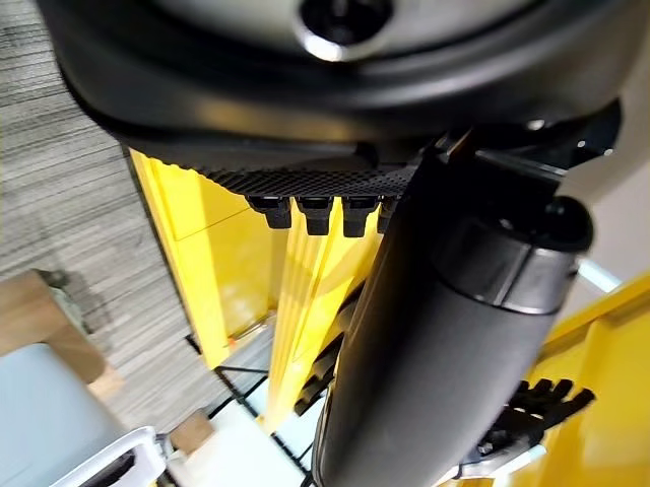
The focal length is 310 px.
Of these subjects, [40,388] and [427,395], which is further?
[40,388]

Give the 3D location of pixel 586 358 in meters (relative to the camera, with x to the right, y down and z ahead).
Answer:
(0.405, 0.174, 0.510)

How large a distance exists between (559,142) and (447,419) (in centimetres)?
5.6

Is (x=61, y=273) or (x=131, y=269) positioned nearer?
(x=61, y=273)

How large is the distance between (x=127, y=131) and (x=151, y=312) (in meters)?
1.25

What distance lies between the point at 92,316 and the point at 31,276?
0.25 metres

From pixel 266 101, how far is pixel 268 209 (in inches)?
3.57

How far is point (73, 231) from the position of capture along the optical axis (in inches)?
28.76

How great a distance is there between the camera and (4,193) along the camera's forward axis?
1.908ft

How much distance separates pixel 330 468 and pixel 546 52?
10.7 centimetres

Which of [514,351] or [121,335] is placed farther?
[121,335]

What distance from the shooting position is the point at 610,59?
40 millimetres

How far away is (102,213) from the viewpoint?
757 mm

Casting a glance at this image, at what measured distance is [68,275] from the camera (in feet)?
2.56

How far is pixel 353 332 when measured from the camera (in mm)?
77

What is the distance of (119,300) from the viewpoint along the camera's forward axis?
957 millimetres

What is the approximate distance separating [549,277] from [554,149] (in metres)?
0.02

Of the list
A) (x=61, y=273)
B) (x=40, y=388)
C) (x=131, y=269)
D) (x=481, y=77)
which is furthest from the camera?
(x=131, y=269)

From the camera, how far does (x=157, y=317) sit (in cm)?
113.9

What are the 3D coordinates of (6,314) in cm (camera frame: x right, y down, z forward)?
(-70.6, 12.7, 63.4)

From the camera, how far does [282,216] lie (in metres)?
0.15

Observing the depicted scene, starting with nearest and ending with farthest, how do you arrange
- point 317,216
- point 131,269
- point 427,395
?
1. point 427,395
2. point 317,216
3. point 131,269

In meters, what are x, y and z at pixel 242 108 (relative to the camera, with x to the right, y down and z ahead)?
(-0.015, -0.022, 0.047)
